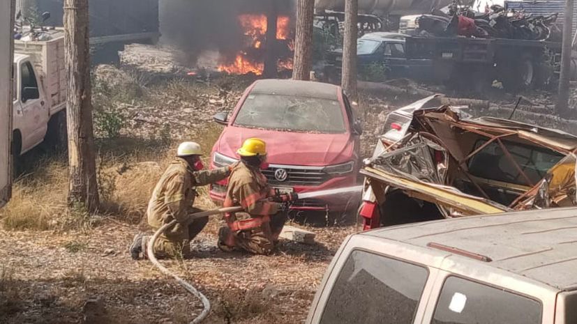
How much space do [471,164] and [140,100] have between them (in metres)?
11.4

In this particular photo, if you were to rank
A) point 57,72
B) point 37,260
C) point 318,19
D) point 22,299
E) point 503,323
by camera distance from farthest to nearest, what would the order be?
point 318,19, point 57,72, point 37,260, point 22,299, point 503,323

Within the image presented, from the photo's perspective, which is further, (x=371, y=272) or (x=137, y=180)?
(x=137, y=180)

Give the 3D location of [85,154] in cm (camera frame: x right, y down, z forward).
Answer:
(-241, -9, 889)

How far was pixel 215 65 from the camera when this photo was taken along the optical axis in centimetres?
2478

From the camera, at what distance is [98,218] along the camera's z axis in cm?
882

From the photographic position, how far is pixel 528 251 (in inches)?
114

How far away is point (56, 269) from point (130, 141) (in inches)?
255

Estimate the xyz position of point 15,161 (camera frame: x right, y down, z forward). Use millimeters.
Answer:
(-3937, -10, 10820)

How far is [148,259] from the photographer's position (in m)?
7.57

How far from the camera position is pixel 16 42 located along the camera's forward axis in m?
12.1

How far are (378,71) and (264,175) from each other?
1308cm

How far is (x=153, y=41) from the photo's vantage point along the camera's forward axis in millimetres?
26625

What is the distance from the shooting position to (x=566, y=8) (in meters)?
19.7

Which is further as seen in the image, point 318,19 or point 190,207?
point 318,19

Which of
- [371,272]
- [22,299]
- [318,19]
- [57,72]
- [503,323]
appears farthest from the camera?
[318,19]

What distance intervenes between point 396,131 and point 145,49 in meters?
19.4

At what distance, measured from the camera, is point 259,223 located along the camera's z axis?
7621 millimetres

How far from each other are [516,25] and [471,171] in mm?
17319

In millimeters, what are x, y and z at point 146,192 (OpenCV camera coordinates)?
(-1855, 400, 9773)

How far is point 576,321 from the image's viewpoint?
2484mm

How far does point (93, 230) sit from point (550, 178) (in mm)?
5093

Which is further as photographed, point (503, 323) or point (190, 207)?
point (190, 207)
